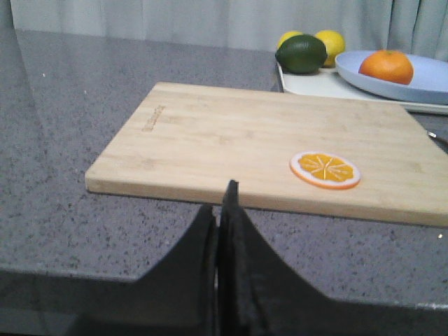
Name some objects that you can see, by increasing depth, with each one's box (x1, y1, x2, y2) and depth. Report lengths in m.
1. orange slice: [290, 151, 360, 189]; 0.292 m
2. wooden cutting board: [85, 83, 448, 226]; 0.325 m
3. orange fruit: [358, 50, 414, 85]; 0.491 m
4. green avocado: [275, 34, 328, 74]; 0.565 m
5. white tray: [277, 64, 448, 115]; 0.574 m
6. light blue plate: [335, 50, 448, 104]; 0.596 m
7. yellow lemon: [315, 30, 345, 67]; 0.622 m
8. yellow lemon: [276, 31, 303, 50]; 0.646 m

